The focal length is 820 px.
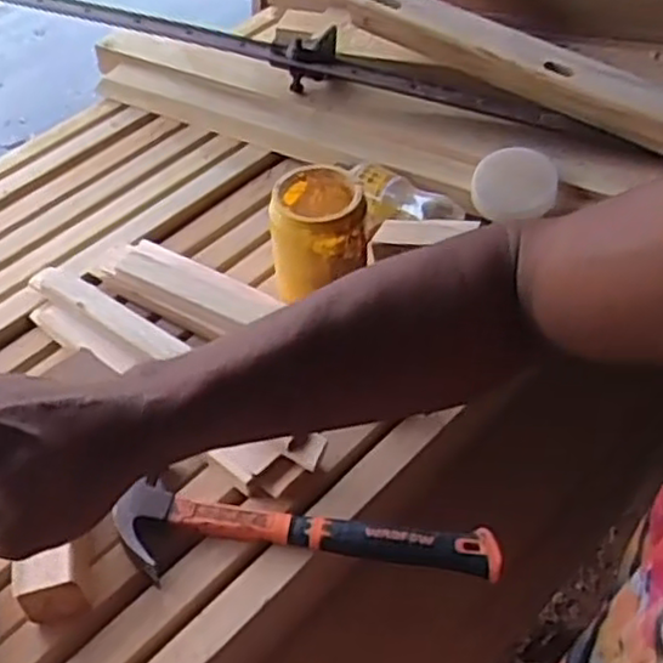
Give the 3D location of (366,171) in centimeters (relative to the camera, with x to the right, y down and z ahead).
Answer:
(3.8, -18.0, 93.9)

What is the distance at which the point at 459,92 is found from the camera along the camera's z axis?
991 mm

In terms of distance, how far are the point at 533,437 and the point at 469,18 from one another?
47.8 cm

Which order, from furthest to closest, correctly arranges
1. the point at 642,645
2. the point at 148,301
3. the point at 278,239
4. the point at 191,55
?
the point at 191,55 > the point at 148,301 > the point at 278,239 > the point at 642,645

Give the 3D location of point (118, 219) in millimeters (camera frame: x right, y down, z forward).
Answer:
(-253, -132, 965)

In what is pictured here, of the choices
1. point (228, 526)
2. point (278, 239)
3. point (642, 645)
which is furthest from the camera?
point (278, 239)

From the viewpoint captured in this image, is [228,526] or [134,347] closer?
[228,526]

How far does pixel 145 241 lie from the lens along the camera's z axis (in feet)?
2.990

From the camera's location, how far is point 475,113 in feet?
3.165

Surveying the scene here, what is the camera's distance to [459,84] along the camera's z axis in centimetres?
100.6

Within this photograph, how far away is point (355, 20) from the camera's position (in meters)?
1.047

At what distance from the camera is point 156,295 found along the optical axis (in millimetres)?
844

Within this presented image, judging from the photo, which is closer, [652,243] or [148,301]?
[652,243]

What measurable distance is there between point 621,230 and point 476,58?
640 millimetres

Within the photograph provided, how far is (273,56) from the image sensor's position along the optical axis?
101.1 centimetres

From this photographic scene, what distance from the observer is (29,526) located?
0.353m

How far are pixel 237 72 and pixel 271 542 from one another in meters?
0.619

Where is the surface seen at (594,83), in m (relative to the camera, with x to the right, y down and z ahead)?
(0.282, -0.267, 0.911)

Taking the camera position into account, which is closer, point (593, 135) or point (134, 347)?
point (134, 347)

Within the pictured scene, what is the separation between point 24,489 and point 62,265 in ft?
1.930

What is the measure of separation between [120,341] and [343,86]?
0.437 meters

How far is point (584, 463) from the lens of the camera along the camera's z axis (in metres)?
0.886

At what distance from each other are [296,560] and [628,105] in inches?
23.59
